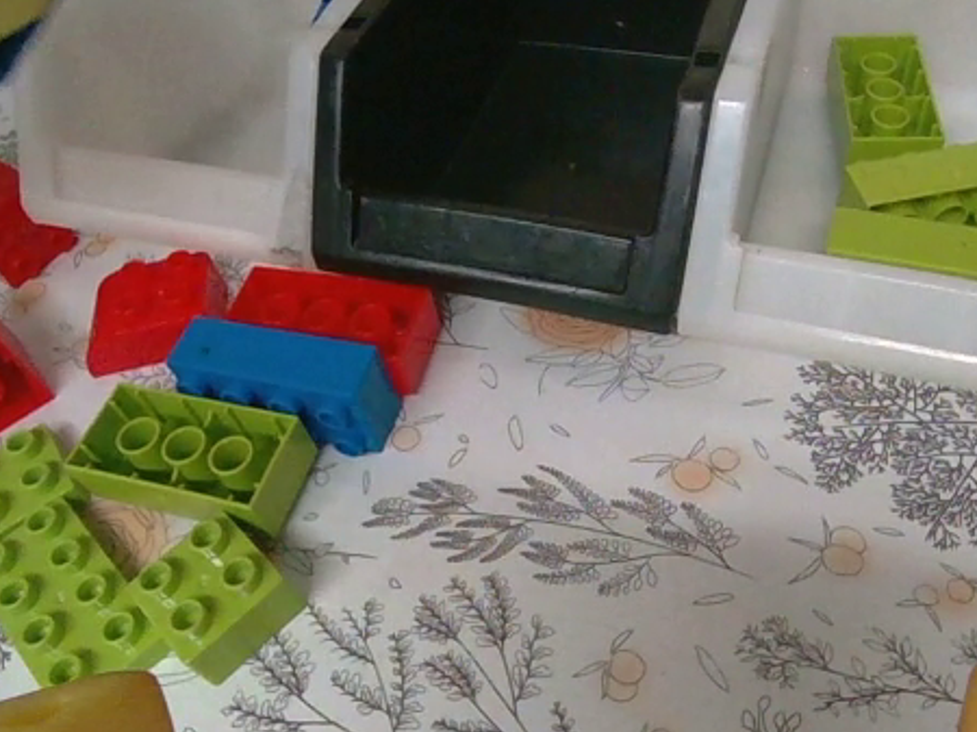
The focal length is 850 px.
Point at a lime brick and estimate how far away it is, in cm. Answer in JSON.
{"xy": [213, 594], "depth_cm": 22.2}
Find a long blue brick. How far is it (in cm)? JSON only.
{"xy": [328, 383], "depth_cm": 24.3}
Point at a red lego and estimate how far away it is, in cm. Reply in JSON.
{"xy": [383, 313], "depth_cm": 27.0}
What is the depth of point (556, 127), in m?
0.347
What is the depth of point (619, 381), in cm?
27.3
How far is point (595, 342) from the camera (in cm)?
28.4
